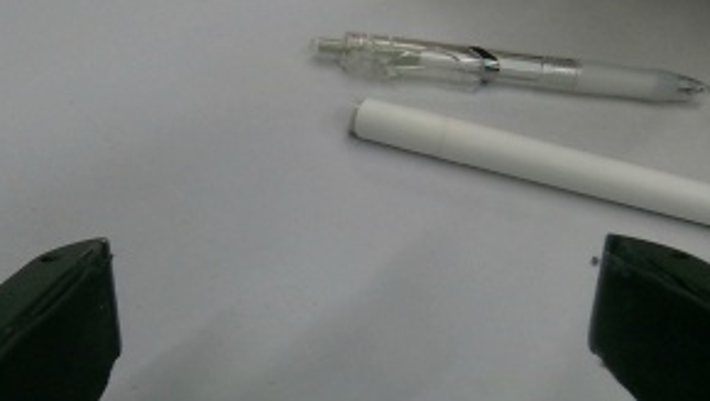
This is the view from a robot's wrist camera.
From the camera's point of view, how much farther is the spot at (554, 15) than the spot at (532, 121)?
A. 63 millimetres
B. 45 millimetres
=> B. 45 millimetres
camera-to-spot at (498, 128) minus camera-to-spot at (172, 262)?
A. 55 millimetres
B. 32 millimetres
=> A. 55 millimetres
Estimate depth: the spot at (321, 331).
A. 79 millimetres
B. 130 millimetres
=> B. 130 millimetres
How far away does the spot at (576, 199) sit from the point where this was shot?
A. 50 millimetres
B. 175 millimetres
C. 27 millimetres
D. 93 millimetres
=> B. 175 millimetres
Is the spot at (334, 116) more distant from the camera than 100 millimetres?
A. Yes
B. No
=> A. Yes
